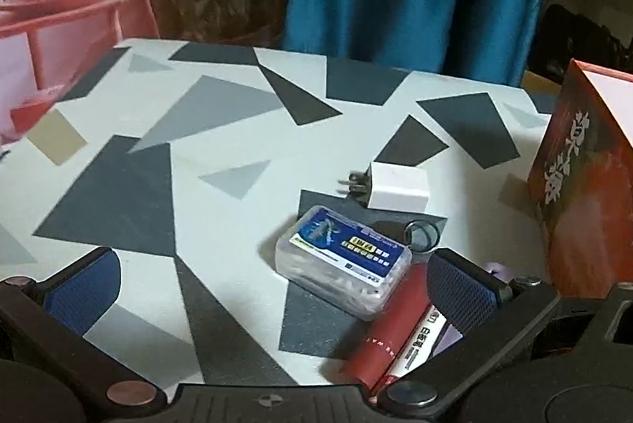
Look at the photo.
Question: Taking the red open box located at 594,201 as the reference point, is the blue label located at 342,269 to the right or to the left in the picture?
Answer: Left

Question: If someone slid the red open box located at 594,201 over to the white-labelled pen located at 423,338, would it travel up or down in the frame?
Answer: Down

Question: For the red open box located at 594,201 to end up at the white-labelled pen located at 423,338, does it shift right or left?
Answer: Left

